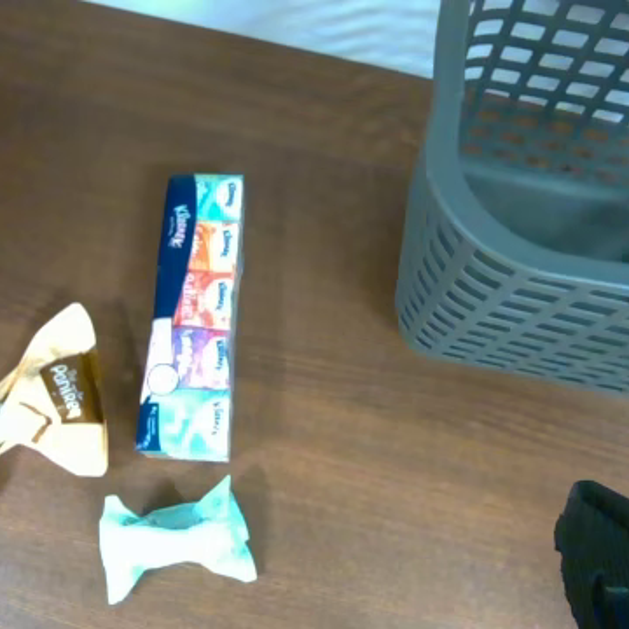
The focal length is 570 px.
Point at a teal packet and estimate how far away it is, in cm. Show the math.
Pixel: (194, 532)
Opposite edges: (99, 551), (244, 527)
Size in the image = sqrt((244 - 99)^2 + (551 - 527)^2) = 147 px
Physical size ≈ 11.4 cm
Depth = focal length * physical size / size in the image = 570 * 11.4 / 147 = 44.2 cm
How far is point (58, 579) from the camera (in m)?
0.459
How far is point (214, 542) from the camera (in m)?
0.438
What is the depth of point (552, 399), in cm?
54.7
